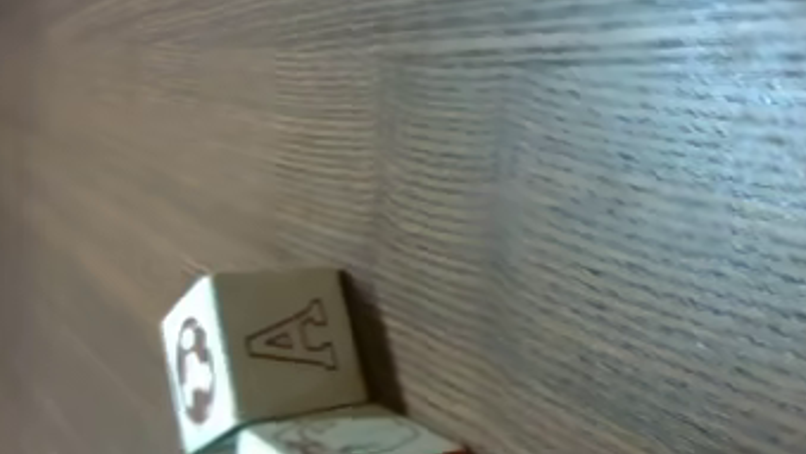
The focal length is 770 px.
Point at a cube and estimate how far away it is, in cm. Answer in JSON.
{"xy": [262, 362], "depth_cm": 14.7}
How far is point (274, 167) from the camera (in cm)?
19.3
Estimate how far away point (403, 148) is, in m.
0.15
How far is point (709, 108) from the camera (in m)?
0.10
